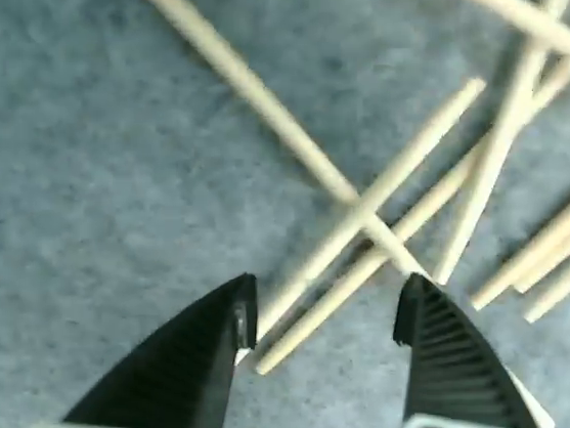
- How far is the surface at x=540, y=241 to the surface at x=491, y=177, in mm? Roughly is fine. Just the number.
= 29
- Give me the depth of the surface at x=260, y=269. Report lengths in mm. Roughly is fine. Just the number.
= 141
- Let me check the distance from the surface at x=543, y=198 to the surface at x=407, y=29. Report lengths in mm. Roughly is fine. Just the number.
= 66
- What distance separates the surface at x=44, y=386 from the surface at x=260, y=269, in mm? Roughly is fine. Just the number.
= 78
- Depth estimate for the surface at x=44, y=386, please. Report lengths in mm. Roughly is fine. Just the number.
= 148
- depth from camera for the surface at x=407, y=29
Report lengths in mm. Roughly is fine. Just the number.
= 125
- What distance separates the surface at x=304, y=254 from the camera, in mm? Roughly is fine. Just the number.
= 140
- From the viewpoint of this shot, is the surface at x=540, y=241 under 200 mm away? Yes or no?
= yes
